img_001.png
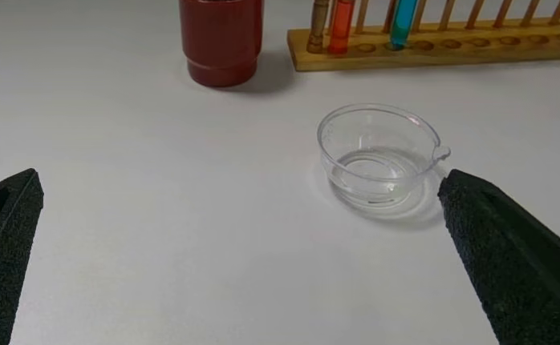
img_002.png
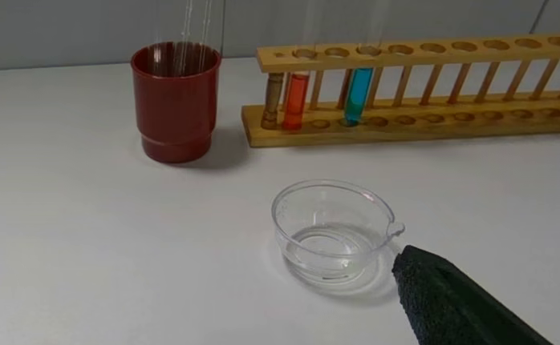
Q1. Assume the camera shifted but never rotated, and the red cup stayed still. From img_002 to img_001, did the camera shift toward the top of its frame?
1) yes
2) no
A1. 2

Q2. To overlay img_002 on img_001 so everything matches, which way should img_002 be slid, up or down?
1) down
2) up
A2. 2

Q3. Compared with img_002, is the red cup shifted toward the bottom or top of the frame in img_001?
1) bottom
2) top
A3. 2

